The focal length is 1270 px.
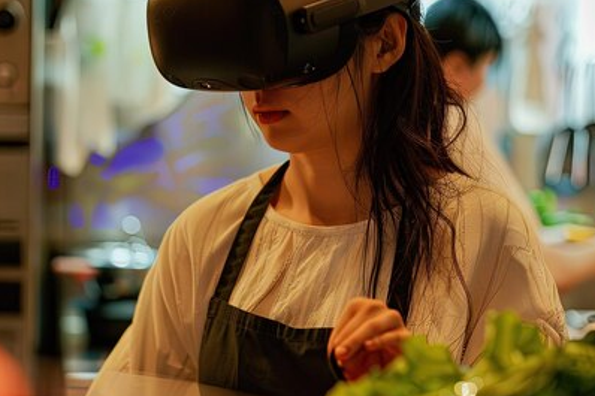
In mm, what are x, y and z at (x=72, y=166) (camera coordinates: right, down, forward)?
(-589, -82, 3324)

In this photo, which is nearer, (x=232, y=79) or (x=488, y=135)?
(x=232, y=79)

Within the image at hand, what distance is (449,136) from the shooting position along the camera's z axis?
155 cm

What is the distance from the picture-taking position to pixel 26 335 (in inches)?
114

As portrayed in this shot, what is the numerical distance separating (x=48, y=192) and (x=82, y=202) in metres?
0.10

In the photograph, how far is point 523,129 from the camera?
362 cm

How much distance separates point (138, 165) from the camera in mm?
3567

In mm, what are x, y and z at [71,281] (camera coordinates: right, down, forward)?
(-606, 224, 3401)

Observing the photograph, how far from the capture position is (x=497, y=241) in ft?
4.51

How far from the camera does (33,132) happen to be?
295cm

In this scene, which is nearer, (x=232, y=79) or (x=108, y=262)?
(x=232, y=79)

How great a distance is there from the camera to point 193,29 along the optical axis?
1.21 m

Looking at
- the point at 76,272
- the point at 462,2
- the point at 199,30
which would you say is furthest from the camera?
the point at 76,272

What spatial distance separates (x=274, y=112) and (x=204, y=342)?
29cm

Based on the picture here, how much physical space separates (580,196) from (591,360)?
120 inches

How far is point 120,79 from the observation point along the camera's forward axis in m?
3.42

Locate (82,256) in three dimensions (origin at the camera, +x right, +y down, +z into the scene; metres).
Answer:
(-0.59, 0.16, 3.49)

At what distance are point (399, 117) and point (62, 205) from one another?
225 cm

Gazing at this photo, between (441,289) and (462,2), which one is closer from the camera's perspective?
(441,289)

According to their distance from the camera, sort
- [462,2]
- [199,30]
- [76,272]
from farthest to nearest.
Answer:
[76,272] → [462,2] → [199,30]

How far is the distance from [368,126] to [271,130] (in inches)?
5.5

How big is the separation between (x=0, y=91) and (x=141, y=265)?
667mm

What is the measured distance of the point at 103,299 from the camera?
3.26 m
